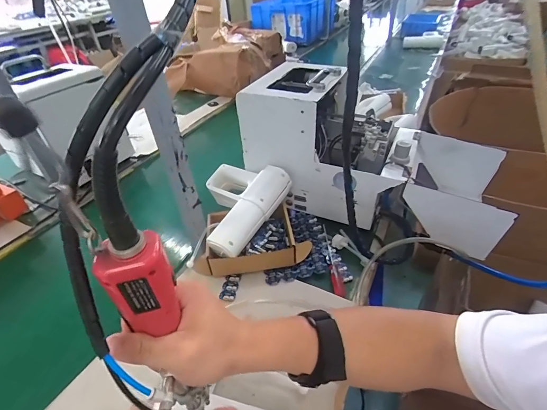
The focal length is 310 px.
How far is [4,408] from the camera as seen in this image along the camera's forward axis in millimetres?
678

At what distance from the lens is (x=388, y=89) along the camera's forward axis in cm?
135.2

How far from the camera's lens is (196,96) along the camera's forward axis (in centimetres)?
141.3

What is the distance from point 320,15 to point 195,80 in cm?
119.6

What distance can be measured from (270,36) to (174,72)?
18.05 inches

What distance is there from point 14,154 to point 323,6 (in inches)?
76.00

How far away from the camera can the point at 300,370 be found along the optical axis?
0.971 feet

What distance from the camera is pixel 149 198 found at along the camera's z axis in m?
1.09

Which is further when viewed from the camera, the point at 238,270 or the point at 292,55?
the point at 292,55

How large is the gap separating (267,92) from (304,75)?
0.524 ft

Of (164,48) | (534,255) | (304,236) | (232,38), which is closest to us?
(164,48)

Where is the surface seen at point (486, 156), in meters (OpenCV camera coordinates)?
(0.478, -0.108, 0.685)

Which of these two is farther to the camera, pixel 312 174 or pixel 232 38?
pixel 232 38

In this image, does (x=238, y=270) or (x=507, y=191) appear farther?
(x=507, y=191)

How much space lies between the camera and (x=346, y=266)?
1.942 ft

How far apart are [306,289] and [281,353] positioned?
27.1 cm

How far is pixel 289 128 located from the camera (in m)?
0.60

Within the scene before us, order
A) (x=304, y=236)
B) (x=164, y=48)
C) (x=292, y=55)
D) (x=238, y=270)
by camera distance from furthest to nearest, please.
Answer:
(x=292, y=55) → (x=304, y=236) → (x=238, y=270) → (x=164, y=48)

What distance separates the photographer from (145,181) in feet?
3.44

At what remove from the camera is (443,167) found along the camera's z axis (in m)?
0.73

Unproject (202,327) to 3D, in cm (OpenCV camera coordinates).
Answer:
(-5.7, 9.9, 24.6)

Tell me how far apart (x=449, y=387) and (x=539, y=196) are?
1010 millimetres

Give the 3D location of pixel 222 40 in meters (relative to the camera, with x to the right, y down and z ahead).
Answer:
(-0.232, -0.748, 1.388)
